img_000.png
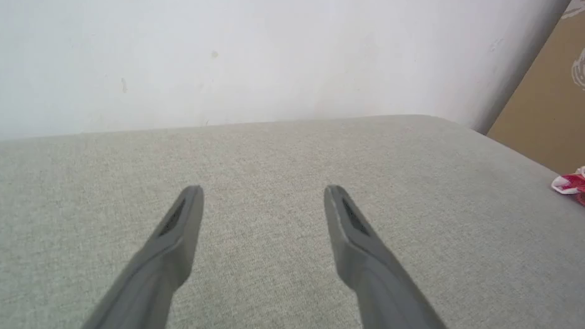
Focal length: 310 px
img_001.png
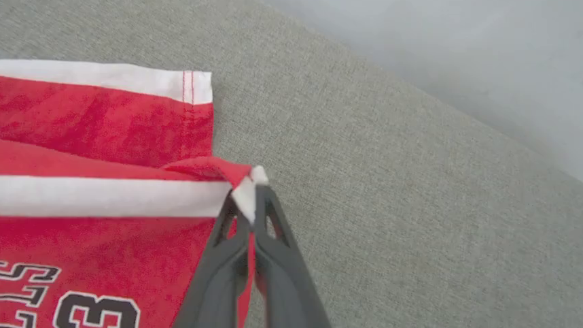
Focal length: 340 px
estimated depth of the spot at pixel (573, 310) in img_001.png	19 centimetres
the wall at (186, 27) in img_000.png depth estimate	42 centimetres
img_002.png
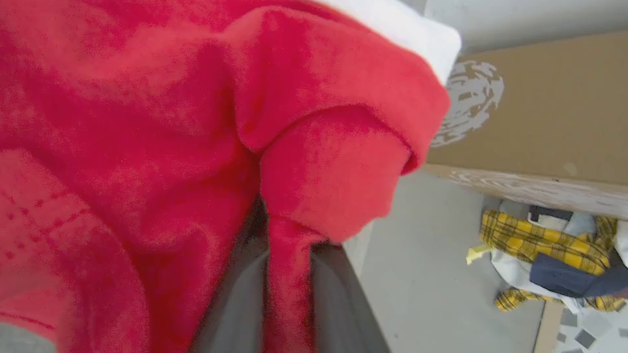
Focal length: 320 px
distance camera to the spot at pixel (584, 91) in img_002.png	54 centimetres
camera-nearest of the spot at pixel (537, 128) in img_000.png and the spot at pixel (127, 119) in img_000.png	The spot at pixel (127, 119) in img_000.png
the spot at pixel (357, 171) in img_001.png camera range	19 centimetres
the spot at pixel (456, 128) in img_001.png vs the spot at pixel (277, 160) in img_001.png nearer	The spot at pixel (277, 160) in img_001.png
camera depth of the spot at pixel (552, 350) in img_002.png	161 centimetres
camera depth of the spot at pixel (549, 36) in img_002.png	56 centimetres
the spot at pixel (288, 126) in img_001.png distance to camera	19 centimetres
